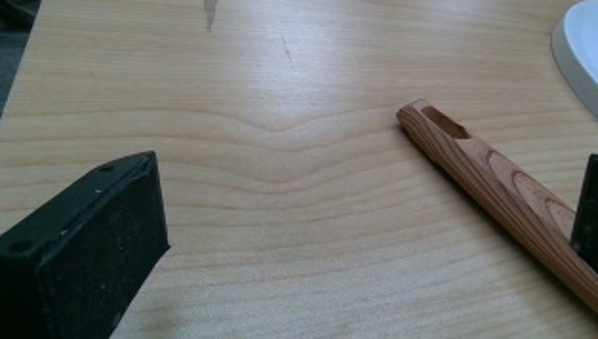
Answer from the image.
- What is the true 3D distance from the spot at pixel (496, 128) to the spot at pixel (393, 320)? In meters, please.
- 0.111 meters
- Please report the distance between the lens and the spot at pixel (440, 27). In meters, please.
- 0.236 meters
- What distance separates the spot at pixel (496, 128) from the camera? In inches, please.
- 7.3 inches
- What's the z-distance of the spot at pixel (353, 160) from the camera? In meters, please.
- 0.157 meters
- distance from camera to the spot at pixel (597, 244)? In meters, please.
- 0.075 meters
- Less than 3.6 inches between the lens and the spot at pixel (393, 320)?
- no
